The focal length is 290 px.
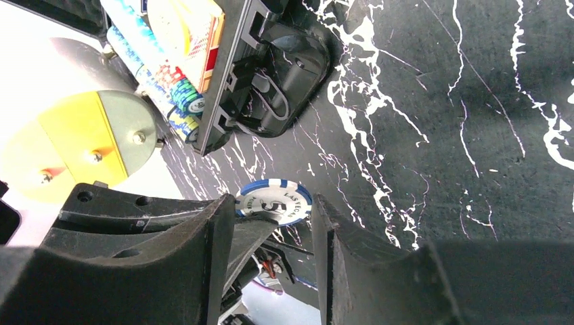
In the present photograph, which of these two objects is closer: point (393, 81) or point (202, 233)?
point (202, 233)

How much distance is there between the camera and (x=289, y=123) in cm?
28.8

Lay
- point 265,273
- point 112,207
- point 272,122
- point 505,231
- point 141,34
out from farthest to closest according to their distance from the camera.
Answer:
point 265,273 → point 141,34 → point 272,122 → point 505,231 → point 112,207

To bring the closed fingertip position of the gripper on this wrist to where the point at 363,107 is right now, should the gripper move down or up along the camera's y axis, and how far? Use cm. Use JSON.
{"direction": "up", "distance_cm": 6.4}

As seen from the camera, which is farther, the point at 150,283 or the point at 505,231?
the point at 505,231

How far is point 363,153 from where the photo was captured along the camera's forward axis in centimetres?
25.5

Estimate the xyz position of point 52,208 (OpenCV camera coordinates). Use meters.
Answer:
(-0.489, 0.090, 0.603)

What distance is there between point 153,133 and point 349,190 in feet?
1.390

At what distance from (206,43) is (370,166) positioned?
0.559ft

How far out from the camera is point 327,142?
10.98 inches

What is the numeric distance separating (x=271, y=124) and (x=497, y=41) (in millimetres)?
189

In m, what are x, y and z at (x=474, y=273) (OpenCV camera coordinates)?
(0.025, 0.014, 0.038)

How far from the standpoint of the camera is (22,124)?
38.3cm

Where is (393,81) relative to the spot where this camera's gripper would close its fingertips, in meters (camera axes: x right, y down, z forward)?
(0.082, -0.076, 0.055)

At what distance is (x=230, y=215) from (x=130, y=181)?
0.646 m

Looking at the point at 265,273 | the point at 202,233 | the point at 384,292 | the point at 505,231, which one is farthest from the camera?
the point at 265,273

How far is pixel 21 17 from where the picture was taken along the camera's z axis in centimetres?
55.2

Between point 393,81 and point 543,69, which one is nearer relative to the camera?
point 543,69

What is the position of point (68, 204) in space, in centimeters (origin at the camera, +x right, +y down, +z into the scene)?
(-12.5, 2.2, 16.6)

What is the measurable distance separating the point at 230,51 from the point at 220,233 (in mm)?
156

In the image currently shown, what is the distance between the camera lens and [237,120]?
30.1 cm

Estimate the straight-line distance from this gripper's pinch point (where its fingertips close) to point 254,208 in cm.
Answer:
1.4

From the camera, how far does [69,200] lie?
16.7 centimetres

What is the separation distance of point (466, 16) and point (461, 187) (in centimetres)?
11.1

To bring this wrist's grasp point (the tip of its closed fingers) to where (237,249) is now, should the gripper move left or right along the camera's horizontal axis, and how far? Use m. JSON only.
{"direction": "left", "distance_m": 0.020}

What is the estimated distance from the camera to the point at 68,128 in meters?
0.428

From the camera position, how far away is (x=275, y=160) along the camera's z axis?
35.6 centimetres
